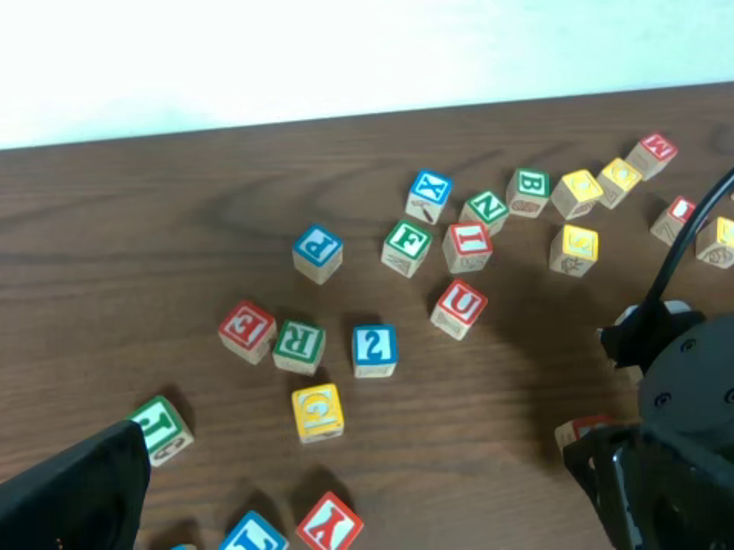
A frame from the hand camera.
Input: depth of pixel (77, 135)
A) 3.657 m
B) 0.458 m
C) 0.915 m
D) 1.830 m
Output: B
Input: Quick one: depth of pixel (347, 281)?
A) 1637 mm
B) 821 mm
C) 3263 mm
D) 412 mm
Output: D
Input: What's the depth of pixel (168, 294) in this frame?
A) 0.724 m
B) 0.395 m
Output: B
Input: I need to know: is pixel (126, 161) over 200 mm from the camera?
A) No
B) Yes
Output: B
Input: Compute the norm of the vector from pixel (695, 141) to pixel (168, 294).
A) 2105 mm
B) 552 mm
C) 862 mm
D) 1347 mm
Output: B
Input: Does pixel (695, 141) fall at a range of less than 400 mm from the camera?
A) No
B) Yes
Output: A
